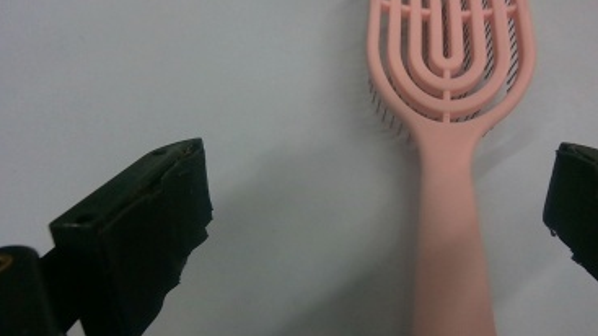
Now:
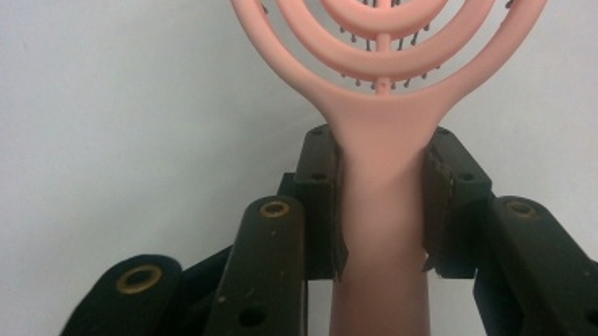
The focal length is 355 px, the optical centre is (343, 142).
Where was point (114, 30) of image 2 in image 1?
[157, 19]
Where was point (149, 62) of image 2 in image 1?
[188, 43]
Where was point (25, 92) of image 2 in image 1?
[84, 74]
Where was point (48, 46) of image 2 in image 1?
[101, 37]
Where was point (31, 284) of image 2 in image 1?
hidden
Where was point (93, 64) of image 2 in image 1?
[140, 48]
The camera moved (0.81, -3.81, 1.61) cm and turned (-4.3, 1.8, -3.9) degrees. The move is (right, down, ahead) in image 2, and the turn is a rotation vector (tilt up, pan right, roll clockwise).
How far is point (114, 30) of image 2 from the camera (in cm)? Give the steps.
Same point in image 1: (157, 19)
Lens distortion: small
Without the rotation = (157, 19) rotated by (4.3, -1.8, 3.9) degrees = (147, -28)
Disparity in y = -28 - 30 = -58 px
Pixels from centre = -28 - 142 = -170 px
Depth = (focal length × move down - pixels from centre × move ahead) / disparity = (355 × (-3.81) - (-170) × 1.61) / (-58) = (-1352.55 - (-273.7)) / (-58) = -1078.85 / (-58) = 18.6 cm
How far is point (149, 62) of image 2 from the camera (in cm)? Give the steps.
Same point in image 1: (188, 43)
Lens distortion: small
Without the rotation = (188, 43) rotated by (4.3, -1.8, 3.9) degrees = (179, 1)
Disparity in y = 1 - 62 = -61 px
Pixels from centre = 1 - 142 = -141 px
Depth = (focal length × move down - pixels from centre × move ahead) / disparity = (355 × (-3.81) - (-141) × 1.61) / (-61) = (-1352.55 - (-227.01)) / (-61) = -1125.54 / (-61) = 18.5 cm
